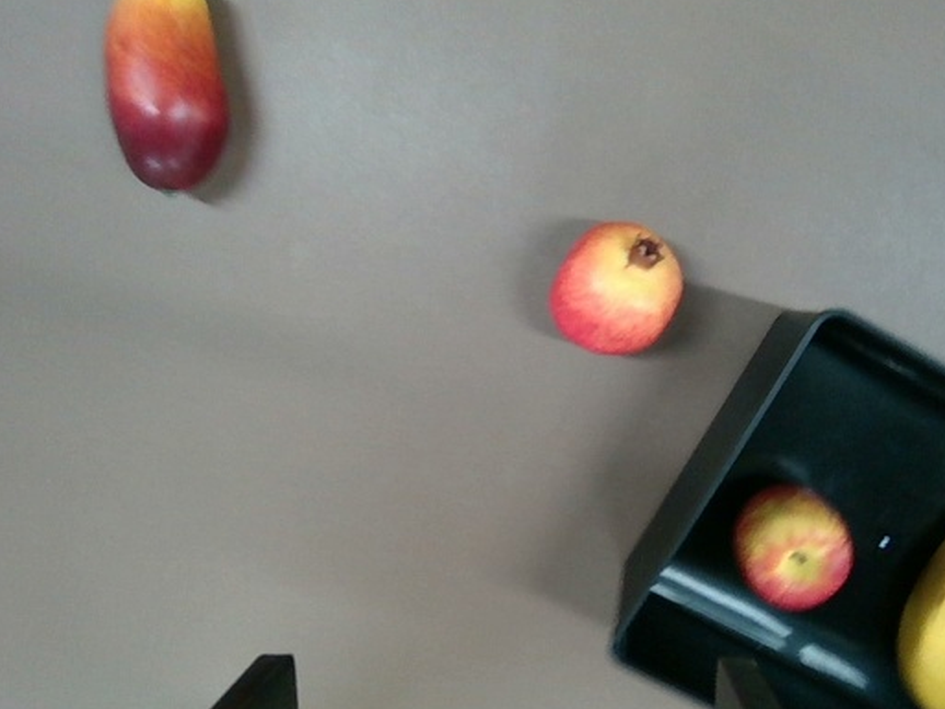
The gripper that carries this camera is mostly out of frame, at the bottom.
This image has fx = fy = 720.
> Do we move right or left to line up with the red-yellow mango?
Left
> how far is the red-yellow mango in front of gripper along the direction its pointing
Report lengths in inches.
10.4 inches
> you're the gripper. is the dark crown less than 6 inches from your fingertips? (yes/no)
No
